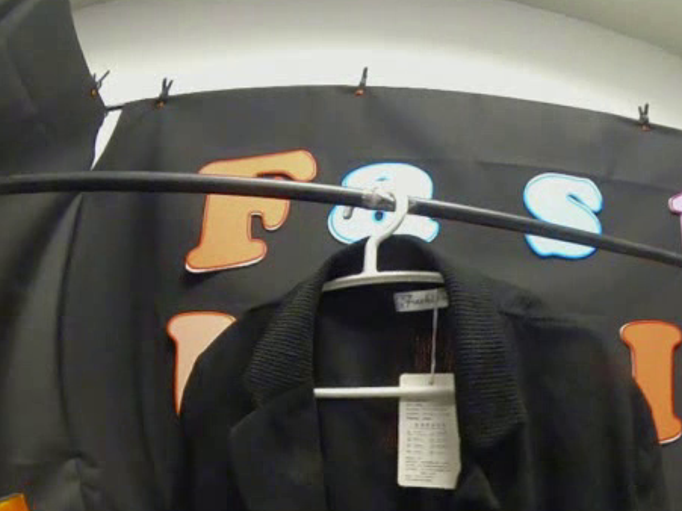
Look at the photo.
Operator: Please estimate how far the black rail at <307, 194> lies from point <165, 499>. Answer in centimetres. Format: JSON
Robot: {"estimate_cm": 84}
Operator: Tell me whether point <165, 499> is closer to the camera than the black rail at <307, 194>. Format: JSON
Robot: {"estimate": false}
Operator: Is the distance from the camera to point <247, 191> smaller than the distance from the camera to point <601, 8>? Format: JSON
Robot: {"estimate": true}
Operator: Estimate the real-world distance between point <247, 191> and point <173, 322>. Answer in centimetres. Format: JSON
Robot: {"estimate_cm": 72}
